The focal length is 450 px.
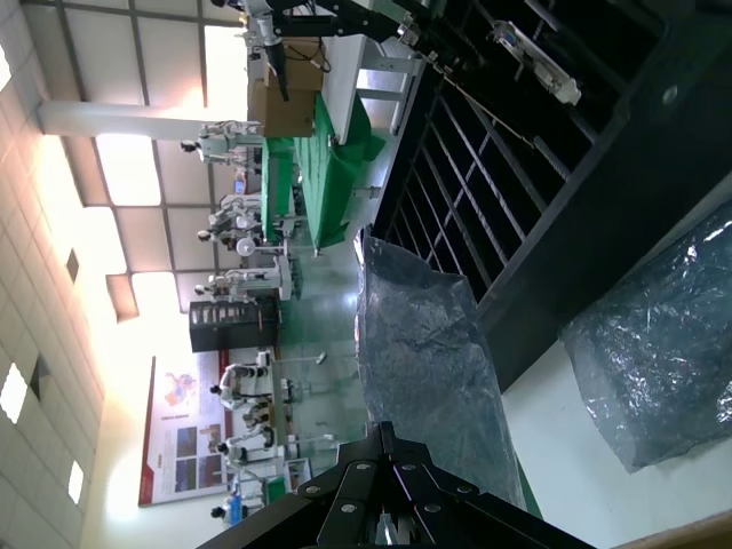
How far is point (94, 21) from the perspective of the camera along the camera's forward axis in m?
5.423

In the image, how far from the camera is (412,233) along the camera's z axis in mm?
709

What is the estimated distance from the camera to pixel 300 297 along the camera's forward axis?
6683 millimetres

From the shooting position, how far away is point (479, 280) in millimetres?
552

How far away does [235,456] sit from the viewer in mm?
6720

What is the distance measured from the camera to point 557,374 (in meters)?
0.577

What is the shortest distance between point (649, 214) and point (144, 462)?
27.644 feet

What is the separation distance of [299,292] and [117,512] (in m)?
4.341

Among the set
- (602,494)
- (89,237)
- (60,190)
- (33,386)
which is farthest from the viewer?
(89,237)

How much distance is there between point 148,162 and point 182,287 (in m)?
2.755

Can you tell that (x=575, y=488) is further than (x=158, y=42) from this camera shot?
No

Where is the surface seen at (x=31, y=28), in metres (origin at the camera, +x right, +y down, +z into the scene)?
(-3.975, -2.931, 5.332)

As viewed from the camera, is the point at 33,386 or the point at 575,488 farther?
the point at 33,386

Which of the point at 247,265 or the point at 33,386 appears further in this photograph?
the point at 247,265

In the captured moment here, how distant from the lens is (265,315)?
26.319 ft

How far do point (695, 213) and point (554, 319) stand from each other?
0.176 meters

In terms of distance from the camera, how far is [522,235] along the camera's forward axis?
1.536ft

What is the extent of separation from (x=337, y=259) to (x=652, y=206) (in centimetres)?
436.8

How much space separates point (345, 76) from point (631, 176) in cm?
139.5

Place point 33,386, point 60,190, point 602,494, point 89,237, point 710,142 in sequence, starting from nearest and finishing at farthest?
point 710,142 < point 602,494 < point 33,386 < point 60,190 < point 89,237

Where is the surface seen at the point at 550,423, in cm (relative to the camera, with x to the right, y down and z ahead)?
(24.8, 20.0, 58.9)

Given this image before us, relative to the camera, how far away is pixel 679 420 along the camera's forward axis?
0.396 meters

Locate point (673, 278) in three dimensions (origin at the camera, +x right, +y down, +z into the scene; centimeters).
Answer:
(28.0, 0.6, 40.1)
